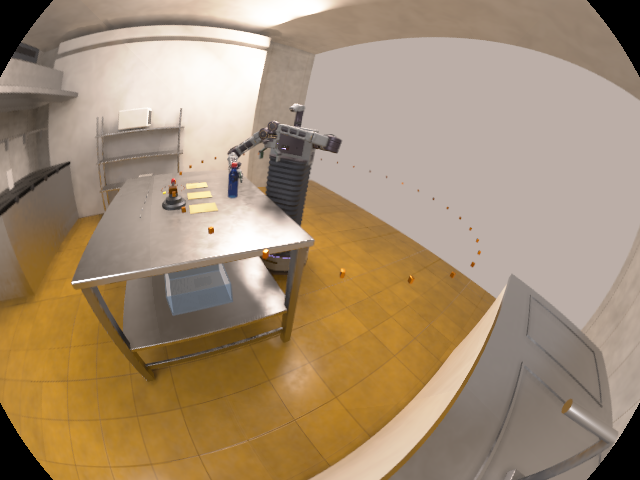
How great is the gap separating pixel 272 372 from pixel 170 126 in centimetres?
321.2

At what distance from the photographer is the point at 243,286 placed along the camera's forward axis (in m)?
1.313

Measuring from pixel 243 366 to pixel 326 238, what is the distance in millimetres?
1999

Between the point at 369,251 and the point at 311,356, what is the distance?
1.751m

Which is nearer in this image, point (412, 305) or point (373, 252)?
point (412, 305)

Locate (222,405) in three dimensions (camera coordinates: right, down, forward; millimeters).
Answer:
(-560, 950, 896)

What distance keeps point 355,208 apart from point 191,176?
3.213 m

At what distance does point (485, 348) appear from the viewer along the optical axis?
1.680 ft

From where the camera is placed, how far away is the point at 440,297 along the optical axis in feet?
7.171

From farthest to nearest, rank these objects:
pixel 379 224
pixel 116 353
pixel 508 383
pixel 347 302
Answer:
pixel 379 224
pixel 347 302
pixel 116 353
pixel 508 383

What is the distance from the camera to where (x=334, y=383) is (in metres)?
1.190

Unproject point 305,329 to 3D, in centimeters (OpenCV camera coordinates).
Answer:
(-11.1, 68.3, 155.3)

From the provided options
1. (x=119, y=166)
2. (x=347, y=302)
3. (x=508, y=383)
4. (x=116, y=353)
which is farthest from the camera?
(x=119, y=166)

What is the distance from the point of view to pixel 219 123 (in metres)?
2.739

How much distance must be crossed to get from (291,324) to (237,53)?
3.634m

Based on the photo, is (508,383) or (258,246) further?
(258,246)

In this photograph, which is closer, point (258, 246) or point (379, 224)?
point (258, 246)

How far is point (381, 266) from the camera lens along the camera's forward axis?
100.11 inches

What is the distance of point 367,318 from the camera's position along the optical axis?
69.49 inches

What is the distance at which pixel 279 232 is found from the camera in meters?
1.011

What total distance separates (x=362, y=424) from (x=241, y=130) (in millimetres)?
3836

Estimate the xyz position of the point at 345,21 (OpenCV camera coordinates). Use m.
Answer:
(0.332, -2.841, 1.768)

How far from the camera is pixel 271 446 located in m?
0.755
